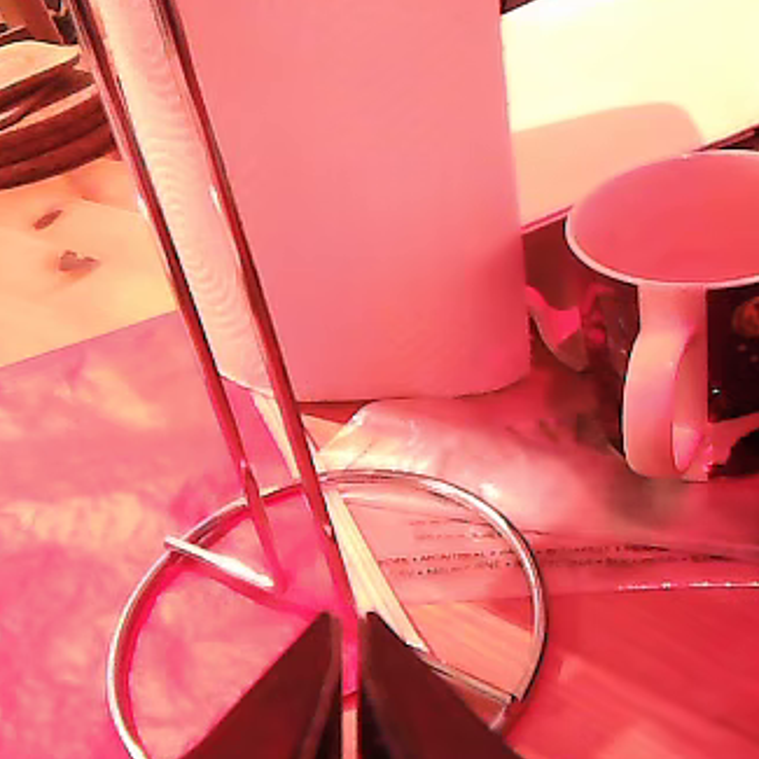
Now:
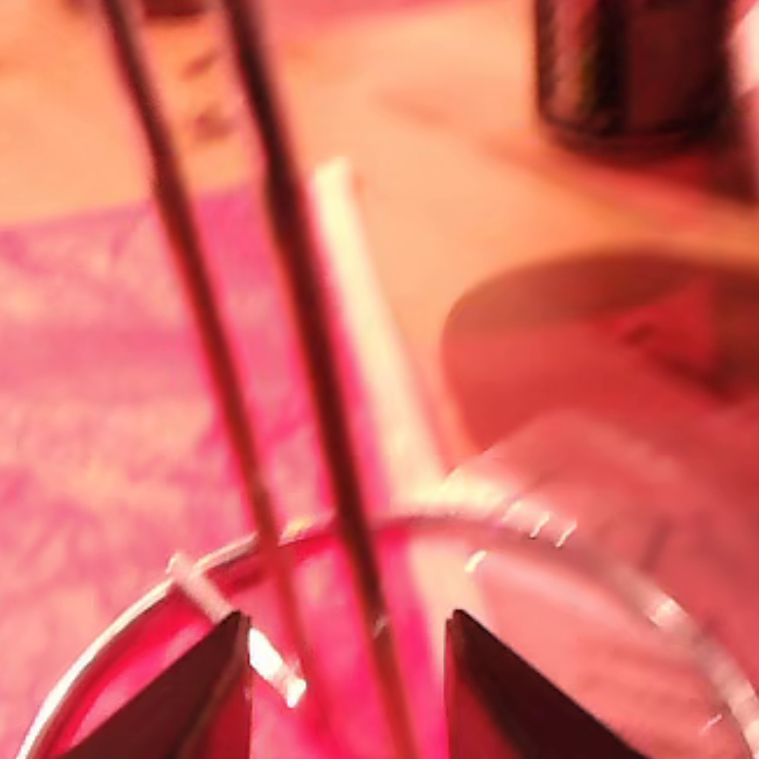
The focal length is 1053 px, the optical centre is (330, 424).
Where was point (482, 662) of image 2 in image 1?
on the gripper
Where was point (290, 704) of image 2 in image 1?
[265, 590]
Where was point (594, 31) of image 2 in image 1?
hidden
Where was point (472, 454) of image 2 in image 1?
[329, 439]
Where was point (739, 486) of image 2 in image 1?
[482, 421]
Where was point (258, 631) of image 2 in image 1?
[228, 563]
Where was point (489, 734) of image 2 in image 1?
on the gripper
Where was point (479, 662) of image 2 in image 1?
on the gripper
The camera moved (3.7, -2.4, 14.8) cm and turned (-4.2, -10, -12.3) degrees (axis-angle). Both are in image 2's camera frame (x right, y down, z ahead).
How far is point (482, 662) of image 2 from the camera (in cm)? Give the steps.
Same point in image 1: it moves with the camera, so can't triangulate
Estimated depth ~ 11.5 cm
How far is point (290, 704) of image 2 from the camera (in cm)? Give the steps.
Same point in image 1: (265, 590)
Lens distortion: small
Without the rotation = (265, 590) rotated by (4.2, 10, 12.3) degrees = (422, 514)
Shift in y = 514 - 704 = -190 px
Pixels from centre = 514 - 424 = 90 px
Depth = (focal length * move down - pixels from centre * move ahead) / shift = (1053 * (-2.4) - 90 * 14.8) / (-190) = (-2527.2 - 1332) / (-190) = -3859.2 / (-190) = 20.3 cm
